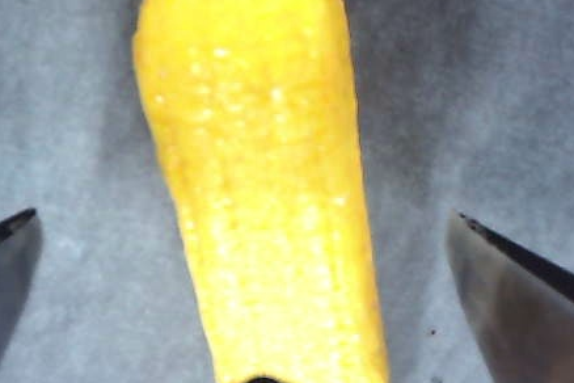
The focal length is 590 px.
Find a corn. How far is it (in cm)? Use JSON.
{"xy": [265, 193], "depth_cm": 10.9}
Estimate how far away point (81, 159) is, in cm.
15.2
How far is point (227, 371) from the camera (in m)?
0.13
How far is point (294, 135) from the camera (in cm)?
10.5
